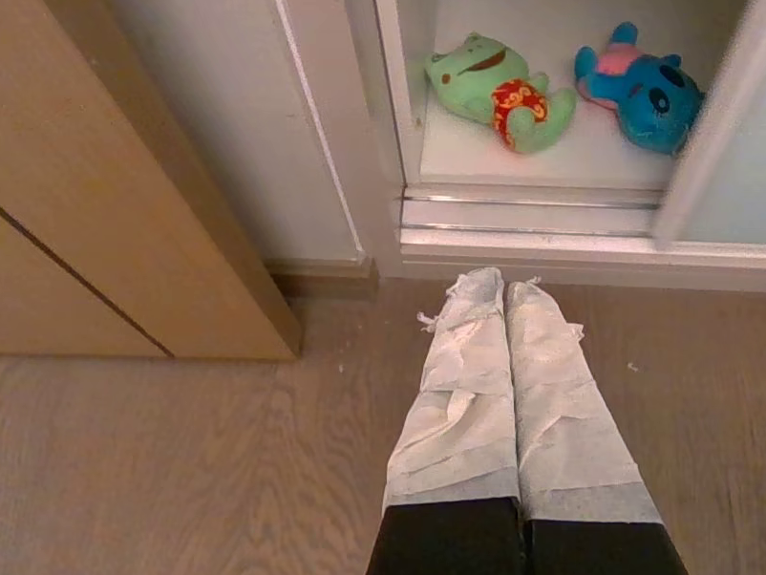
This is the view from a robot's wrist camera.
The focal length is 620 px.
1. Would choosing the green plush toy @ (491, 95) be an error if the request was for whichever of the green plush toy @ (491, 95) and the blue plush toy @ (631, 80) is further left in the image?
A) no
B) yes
A
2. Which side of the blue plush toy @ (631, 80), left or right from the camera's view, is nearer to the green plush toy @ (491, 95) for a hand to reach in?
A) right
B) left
B
